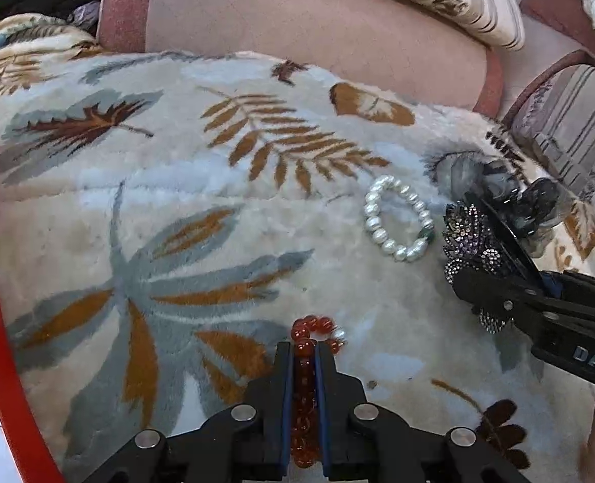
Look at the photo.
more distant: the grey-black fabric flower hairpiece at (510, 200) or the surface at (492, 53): The surface at (492, 53)
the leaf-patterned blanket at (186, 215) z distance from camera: 162 mm
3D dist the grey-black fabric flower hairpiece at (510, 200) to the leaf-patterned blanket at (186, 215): 214 mm
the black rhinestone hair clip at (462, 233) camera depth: 172 mm
